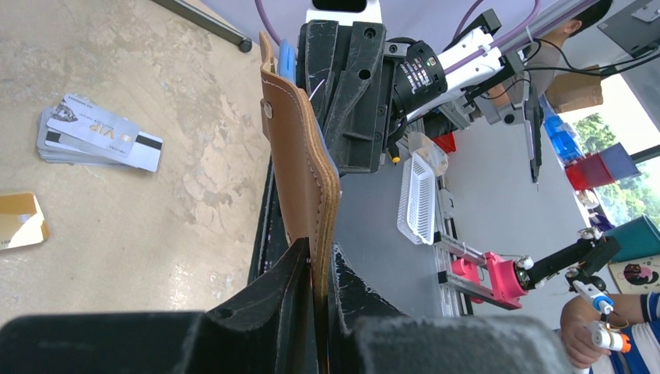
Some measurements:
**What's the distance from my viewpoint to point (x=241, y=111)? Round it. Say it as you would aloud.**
sixty-two centimetres

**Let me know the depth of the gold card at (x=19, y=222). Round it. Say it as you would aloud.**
thirty-three centimetres

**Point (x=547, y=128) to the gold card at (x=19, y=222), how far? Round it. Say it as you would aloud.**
three hundred thirteen centimetres

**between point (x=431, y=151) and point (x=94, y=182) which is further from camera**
point (x=431, y=151)

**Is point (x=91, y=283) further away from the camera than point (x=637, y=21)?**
no

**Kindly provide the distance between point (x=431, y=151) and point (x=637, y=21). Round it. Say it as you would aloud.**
fifty-two centimetres

